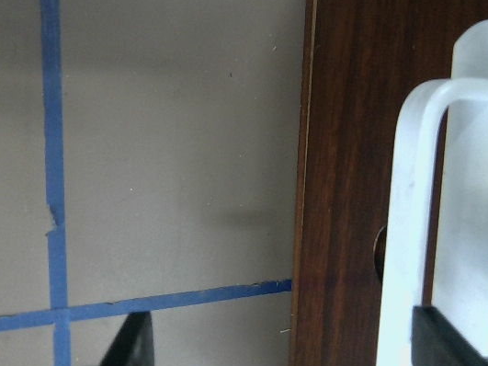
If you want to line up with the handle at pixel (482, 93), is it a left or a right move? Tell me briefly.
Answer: With the gripper as reference, the handle at pixel (482, 93) sits to the right.
